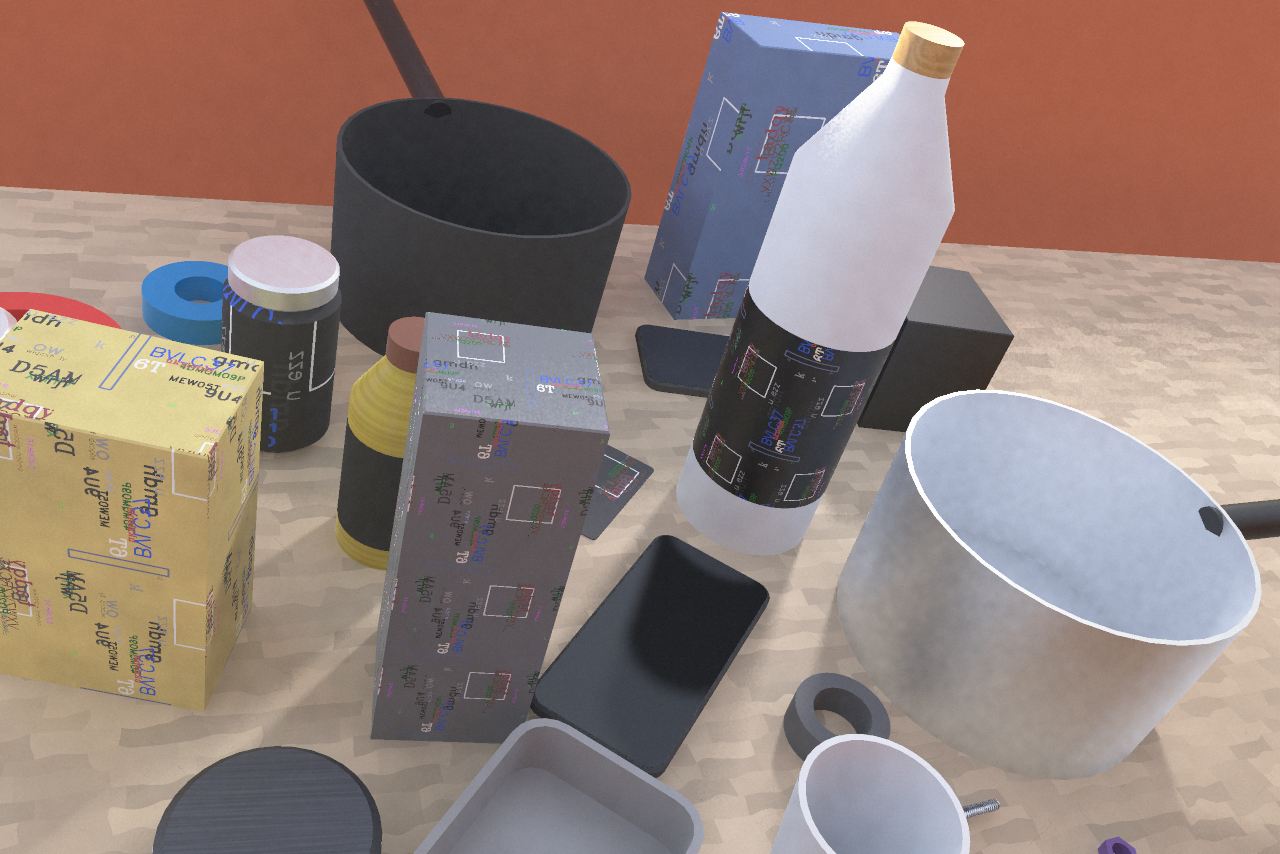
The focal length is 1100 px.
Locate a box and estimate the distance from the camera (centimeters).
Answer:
(484, 525), 43.4 centimeters

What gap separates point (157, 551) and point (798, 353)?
0.328 metres

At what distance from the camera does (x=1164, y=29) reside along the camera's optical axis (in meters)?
1.231

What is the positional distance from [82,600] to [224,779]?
97mm

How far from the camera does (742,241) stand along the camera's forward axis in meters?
0.847

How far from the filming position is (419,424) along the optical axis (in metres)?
0.408

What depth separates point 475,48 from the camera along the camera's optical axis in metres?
0.992

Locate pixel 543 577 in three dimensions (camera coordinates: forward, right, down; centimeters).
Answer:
(45.7, -4.0, 6.2)

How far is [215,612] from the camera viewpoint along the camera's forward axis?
47.8 centimetres

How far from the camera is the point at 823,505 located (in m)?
0.733

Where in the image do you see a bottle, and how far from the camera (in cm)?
(825, 303), 57.0 cm

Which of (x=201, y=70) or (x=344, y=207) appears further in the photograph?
(x=201, y=70)

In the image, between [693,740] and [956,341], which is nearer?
[693,740]

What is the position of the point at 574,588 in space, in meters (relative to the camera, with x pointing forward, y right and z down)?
(0.618, -0.037, 0.091)

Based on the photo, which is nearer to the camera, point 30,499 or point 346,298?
point 30,499

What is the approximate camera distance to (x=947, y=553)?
0.554 m

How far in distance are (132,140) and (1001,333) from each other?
73.4 centimetres

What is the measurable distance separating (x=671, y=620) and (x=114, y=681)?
0.907ft

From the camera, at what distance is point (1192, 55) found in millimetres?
1269
